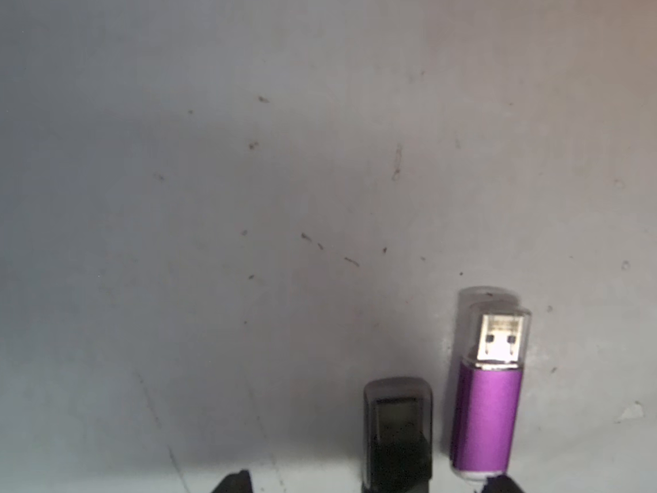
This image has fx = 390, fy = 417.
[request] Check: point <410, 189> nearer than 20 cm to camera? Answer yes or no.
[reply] Yes.
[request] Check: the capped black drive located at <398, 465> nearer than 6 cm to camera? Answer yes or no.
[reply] No.
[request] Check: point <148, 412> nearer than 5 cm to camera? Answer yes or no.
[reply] No.
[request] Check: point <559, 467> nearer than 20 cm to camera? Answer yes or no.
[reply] Yes.
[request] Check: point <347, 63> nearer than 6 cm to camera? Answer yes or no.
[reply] No.
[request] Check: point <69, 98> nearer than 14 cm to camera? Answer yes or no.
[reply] Yes.
